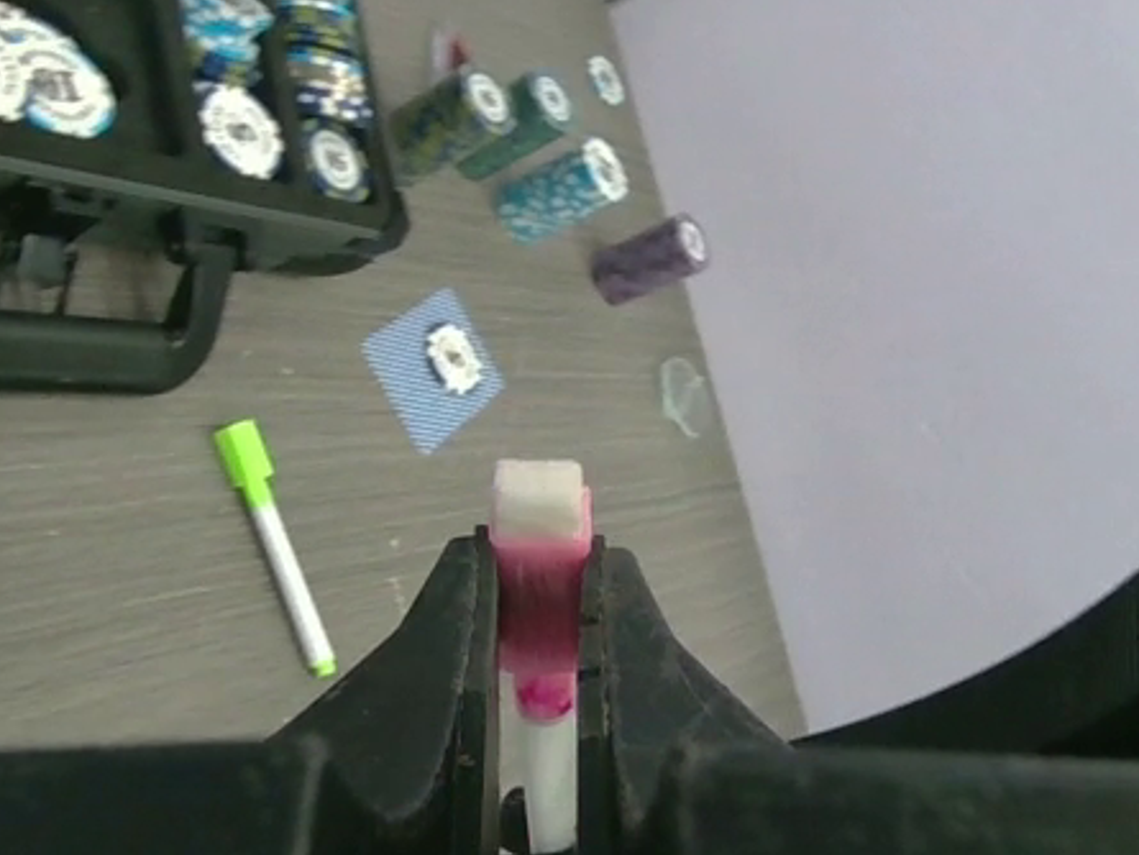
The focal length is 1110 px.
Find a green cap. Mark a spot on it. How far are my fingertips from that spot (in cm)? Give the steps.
Where the fingertips would meet: pixel (534, 575), depth ≈ 14.9 cm
Green cap: pixel (246, 462), depth ≈ 43.6 cm
Forward = object depth − fingertip depth = 43.6 − 14.9 = 28.7 cm
Right of the fingertips ≈ -11.8 cm
Down from the fingertips ≈ -1.0 cm
Total distance = √(forward² + right² + down²) = √(28.7² + (-11.8)² + (-1.0)²) = 31.0 cm
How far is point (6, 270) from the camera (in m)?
0.37
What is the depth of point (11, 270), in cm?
36.8
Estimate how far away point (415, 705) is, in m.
0.09
